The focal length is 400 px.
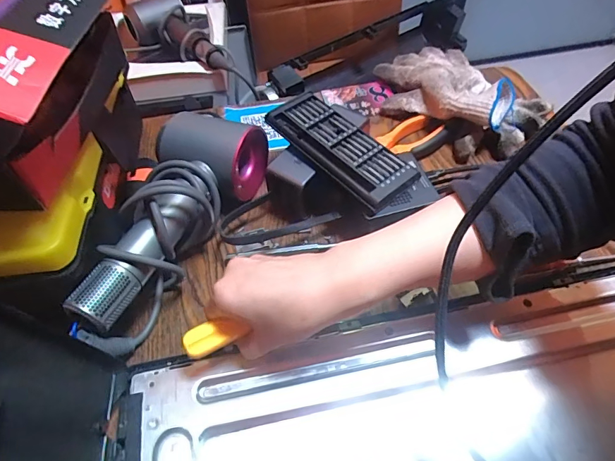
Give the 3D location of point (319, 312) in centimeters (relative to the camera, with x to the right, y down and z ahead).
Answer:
(0.7, 5.3, 25.9)

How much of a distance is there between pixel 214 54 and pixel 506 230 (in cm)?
55.5

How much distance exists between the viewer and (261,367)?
0.315 metres

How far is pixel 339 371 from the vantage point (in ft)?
1.016

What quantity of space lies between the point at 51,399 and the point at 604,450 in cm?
38.0

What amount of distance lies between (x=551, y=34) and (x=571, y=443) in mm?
1787

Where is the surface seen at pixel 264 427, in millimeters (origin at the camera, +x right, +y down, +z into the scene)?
(-31, 141, 290)

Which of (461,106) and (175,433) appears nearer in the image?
(175,433)

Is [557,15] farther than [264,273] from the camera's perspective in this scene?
Yes

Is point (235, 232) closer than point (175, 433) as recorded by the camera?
No

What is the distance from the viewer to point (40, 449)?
0.255 meters

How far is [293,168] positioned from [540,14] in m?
1.656

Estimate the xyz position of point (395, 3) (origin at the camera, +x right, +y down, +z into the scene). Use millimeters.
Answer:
(209, -542, 964)

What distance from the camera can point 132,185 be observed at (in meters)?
0.439

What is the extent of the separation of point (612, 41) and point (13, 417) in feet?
7.108

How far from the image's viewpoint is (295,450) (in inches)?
11.10

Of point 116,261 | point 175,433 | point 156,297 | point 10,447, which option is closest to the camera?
point 10,447

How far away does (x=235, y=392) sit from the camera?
0.306 metres

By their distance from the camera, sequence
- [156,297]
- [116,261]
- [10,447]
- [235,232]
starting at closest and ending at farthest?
[10,447], [116,261], [156,297], [235,232]

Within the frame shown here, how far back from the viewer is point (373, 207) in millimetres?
359

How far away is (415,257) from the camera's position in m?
0.251

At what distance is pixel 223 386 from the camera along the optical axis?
0.308 m

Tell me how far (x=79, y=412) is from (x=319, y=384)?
6.77 inches
